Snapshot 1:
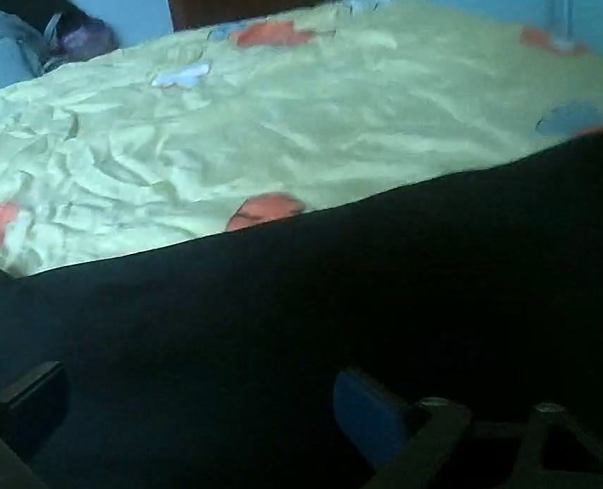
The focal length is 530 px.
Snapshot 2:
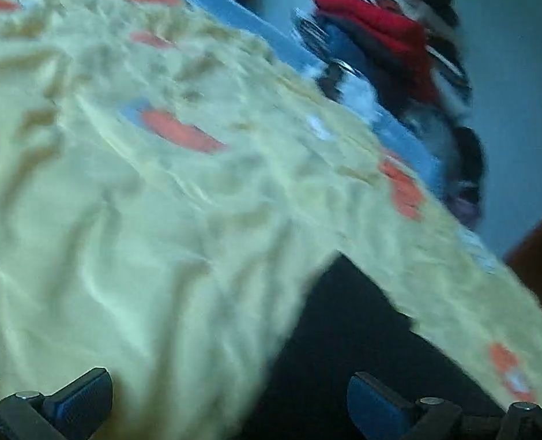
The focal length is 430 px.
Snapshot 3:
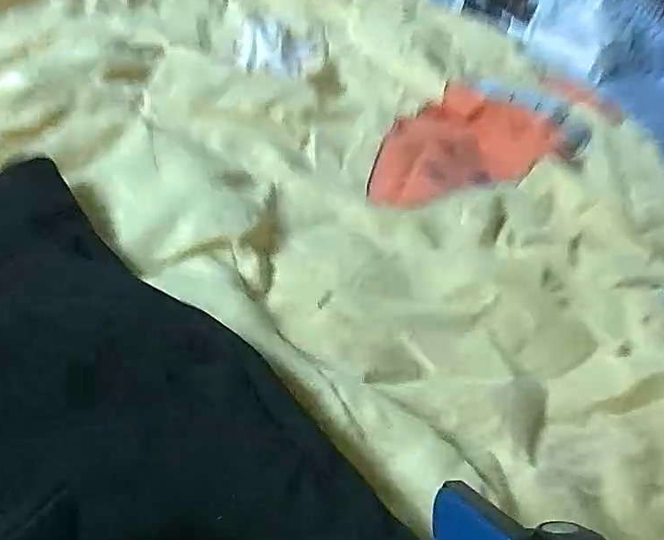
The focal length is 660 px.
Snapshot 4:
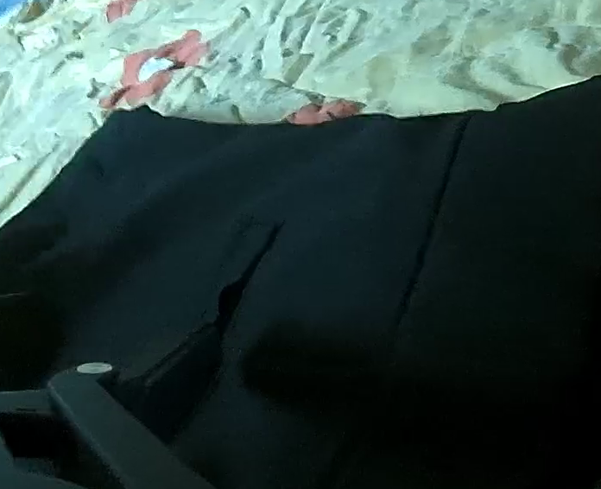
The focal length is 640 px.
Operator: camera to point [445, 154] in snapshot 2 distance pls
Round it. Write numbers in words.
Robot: seventy-seven inches
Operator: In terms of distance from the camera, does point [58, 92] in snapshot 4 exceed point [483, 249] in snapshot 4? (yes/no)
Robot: yes
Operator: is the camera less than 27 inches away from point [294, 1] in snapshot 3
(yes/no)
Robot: yes
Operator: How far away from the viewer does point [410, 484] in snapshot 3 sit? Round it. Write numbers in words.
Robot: eight inches
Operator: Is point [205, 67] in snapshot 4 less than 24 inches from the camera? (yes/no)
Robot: yes
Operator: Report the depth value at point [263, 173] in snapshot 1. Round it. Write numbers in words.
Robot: thirteen inches
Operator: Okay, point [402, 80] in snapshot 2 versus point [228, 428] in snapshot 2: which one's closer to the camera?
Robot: point [228, 428] in snapshot 2
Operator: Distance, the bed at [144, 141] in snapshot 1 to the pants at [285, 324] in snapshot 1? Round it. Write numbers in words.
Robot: nine inches
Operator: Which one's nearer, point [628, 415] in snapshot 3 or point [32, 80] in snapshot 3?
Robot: point [628, 415] in snapshot 3
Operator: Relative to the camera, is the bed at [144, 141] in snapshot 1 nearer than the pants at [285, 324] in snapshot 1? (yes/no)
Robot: no
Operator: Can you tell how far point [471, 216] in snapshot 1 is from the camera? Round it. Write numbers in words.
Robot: ten inches
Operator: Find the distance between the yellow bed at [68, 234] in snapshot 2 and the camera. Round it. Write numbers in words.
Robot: eight inches
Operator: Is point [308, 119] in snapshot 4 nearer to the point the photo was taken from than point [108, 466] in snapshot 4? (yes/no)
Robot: no
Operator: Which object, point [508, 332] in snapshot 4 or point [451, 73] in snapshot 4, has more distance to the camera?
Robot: point [451, 73] in snapshot 4
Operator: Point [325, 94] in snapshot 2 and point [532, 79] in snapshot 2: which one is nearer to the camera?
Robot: point [325, 94] in snapshot 2
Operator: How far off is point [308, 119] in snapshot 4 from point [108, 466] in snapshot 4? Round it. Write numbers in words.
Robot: nine inches
